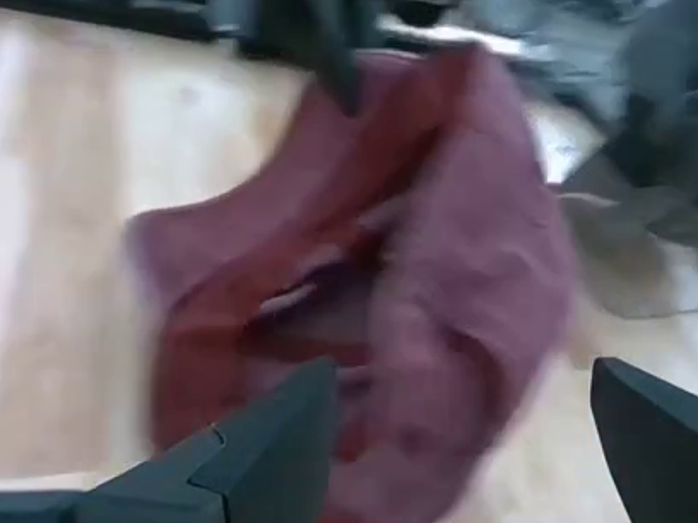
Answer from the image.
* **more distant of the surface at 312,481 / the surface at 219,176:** The surface at 219,176
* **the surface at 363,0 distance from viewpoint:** 11.4 inches
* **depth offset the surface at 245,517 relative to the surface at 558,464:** -9.0 inches
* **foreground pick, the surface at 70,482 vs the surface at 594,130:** The surface at 70,482
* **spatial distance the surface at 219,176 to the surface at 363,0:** 6.4 inches
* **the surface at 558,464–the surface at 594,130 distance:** 18.5 inches
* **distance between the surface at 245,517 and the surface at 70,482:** 8.1 inches
